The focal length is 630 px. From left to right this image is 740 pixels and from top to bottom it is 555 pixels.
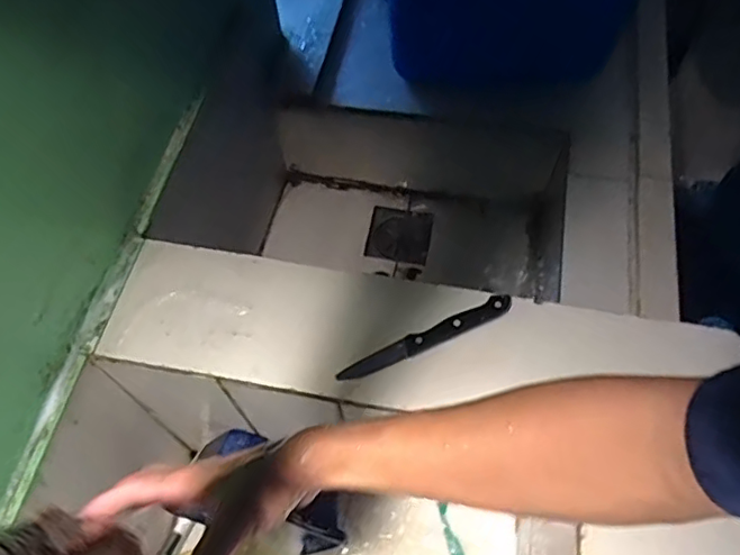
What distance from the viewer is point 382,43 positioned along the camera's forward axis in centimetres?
104.7

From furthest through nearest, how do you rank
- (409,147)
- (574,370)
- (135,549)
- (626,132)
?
(409,147) > (626,132) > (574,370) > (135,549)

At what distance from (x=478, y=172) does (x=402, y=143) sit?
13.6cm

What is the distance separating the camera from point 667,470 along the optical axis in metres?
0.340

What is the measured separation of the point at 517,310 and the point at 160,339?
0.350 m

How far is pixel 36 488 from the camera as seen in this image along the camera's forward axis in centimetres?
56.2

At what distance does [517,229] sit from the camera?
1.082m

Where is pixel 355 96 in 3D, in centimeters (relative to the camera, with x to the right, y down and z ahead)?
(-2.2, -29.0, 100.8)

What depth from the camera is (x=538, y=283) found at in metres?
0.936

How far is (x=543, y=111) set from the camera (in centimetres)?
93.7

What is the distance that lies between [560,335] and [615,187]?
1.200 feet

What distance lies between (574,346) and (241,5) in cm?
69.9

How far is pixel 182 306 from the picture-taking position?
636 mm

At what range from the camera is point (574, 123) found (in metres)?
0.935

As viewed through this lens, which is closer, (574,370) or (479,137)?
(574,370)

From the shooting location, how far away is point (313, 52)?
1023 mm

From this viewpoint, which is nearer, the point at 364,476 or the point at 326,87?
the point at 364,476

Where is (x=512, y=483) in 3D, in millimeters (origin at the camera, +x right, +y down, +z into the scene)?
(83, 120, 368)

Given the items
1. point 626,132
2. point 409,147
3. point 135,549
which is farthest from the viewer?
point 409,147

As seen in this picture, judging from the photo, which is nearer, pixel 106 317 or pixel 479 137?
pixel 106 317

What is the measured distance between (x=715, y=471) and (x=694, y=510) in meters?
0.054

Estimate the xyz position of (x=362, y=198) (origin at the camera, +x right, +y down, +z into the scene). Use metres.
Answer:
(-0.013, -0.145, 1.159)

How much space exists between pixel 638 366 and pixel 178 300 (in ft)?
1.479
